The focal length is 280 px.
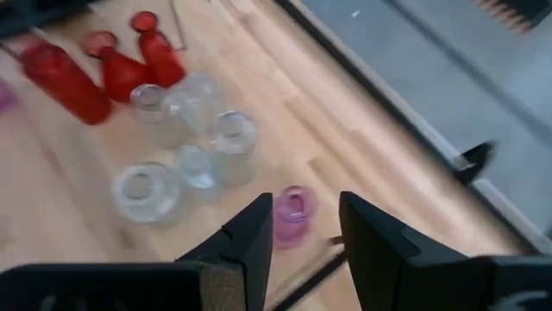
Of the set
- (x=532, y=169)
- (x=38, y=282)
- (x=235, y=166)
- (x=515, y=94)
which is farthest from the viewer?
(x=515, y=94)

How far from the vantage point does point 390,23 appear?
1.797 meters

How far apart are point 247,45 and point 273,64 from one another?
68 mm

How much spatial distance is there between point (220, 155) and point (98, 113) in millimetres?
228

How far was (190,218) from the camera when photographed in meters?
0.381

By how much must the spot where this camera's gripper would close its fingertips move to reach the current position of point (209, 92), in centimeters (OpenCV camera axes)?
(-10.4, -10.1, 25.5)

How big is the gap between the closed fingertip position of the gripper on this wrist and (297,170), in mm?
359

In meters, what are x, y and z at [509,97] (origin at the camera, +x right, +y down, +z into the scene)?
(1.378, -0.352, 1.674)

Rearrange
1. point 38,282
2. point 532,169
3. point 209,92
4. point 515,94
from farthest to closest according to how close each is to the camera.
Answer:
point 515,94
point 532,169
point 209,92
point 38,282

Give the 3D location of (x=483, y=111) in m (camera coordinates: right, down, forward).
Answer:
(1.179, -0.260, 1.617)

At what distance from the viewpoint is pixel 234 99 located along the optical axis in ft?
1.651

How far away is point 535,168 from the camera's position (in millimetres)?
1510

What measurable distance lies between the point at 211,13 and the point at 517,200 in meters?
1.701

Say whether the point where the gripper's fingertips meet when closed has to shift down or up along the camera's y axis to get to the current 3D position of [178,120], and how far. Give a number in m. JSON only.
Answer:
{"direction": "up", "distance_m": 0.065}

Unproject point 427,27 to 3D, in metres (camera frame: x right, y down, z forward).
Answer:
(0.954, -0.837, 1.812)

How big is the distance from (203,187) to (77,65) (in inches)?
8.57

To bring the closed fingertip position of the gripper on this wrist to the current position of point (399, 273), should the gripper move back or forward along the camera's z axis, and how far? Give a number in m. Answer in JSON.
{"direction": "back", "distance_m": 0.047}

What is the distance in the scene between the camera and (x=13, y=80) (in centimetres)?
47.8

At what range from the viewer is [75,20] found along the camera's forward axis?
534mm

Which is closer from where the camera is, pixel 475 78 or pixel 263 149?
pixel 263 149

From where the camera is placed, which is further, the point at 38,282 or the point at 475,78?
the point at 475,78

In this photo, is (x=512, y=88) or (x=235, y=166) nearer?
(x=235, y=166)

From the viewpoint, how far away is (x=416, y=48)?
5.699ft

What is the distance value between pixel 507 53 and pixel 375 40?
887 millimetres

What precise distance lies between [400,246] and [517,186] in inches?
73.27

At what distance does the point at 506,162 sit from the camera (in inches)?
59.32

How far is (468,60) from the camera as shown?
1.744 meters
